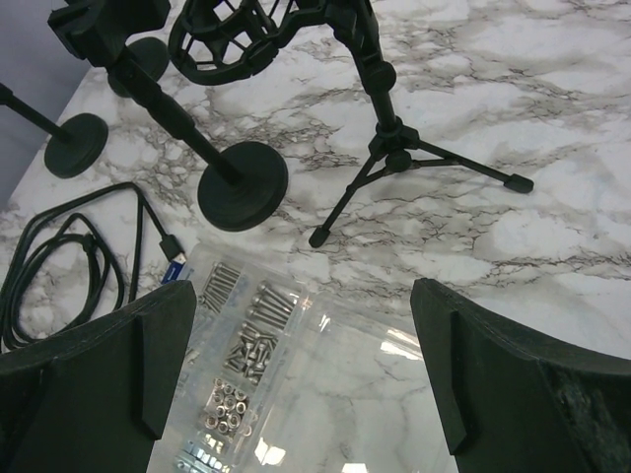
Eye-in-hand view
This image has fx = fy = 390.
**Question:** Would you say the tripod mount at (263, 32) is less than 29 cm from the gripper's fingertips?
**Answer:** yes

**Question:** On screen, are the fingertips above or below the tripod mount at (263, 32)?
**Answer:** below

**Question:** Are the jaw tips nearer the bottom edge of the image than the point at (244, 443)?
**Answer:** no

